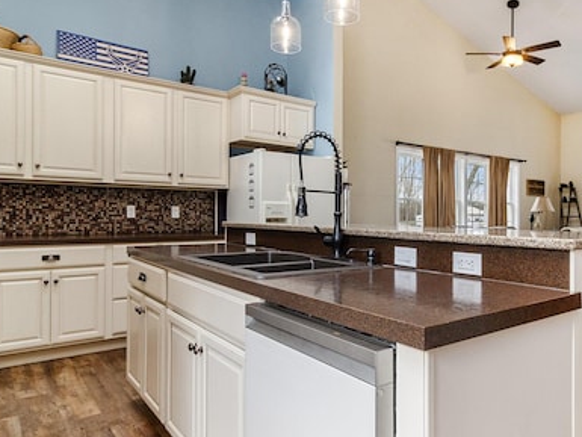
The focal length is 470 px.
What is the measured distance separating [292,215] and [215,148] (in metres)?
0.96

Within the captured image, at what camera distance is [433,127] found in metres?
6.50

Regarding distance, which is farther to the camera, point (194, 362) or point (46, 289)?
point (46, 289)

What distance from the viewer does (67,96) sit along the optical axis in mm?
3918

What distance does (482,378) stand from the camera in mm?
942

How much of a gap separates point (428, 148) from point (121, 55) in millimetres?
3942

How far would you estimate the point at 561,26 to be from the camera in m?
5.94

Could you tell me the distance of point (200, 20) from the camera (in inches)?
191

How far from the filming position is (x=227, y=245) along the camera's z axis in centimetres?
309

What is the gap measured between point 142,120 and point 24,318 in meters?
1.75

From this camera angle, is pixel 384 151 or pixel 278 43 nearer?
pixel 278 43

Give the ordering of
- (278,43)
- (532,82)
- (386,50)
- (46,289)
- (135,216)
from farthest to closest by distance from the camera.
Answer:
1. (532,82)
2. (386,50)
3. (135,216)
4. (46,289)
5. (278,43)

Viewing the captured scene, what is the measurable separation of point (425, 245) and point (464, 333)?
2.67 feet

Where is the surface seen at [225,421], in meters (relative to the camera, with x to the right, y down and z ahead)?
(-0.21, 0.67, 1.59)

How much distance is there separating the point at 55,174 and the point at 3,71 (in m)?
0.77

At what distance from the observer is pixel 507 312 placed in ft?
3.17

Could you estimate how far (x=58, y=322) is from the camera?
370cm

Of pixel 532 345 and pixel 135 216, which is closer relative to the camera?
pixel 532 345

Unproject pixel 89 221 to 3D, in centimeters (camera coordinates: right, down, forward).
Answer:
(-167, 3, 434)

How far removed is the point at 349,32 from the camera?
5.59 m

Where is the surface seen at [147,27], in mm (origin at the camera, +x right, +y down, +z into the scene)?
(-1268, -1730, 4589)

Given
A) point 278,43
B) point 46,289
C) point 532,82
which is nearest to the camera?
point 278,43

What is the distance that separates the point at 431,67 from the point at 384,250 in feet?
17.5
